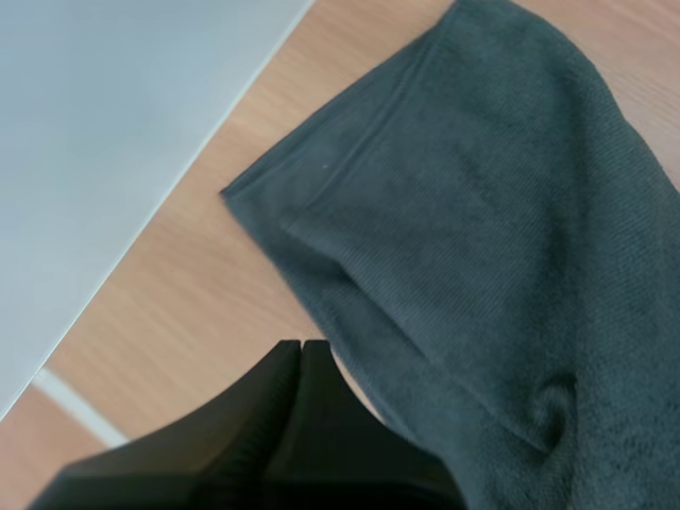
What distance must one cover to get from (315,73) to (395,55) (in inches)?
2.11

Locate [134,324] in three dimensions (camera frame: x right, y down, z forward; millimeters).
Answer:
(-142, 48, 274)

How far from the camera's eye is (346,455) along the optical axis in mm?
58

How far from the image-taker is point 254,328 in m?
0.263

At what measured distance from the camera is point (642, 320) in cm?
22.9

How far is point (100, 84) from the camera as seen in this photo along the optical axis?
265 millimetres

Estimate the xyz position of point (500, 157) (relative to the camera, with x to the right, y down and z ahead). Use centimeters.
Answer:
(9.3, -5.7, 24.9)

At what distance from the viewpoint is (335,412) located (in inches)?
3.00

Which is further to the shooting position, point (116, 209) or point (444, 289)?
point (116, 209)

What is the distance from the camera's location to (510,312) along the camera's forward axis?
0.781 feet

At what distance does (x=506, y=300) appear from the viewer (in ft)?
0.785

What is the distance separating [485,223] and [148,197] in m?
0.214

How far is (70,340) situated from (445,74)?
0.304 meters

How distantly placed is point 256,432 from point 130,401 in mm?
248

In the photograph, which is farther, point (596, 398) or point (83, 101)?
point (83, 101)

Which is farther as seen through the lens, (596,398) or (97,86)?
(97,86)

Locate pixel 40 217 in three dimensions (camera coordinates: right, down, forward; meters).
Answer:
(-0.201, -0.023, 0.269)

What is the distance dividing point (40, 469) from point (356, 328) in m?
0.233

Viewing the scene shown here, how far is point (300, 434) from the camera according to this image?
0.066 metres

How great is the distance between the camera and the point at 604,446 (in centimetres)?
22.5

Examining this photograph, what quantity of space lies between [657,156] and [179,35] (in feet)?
1.004
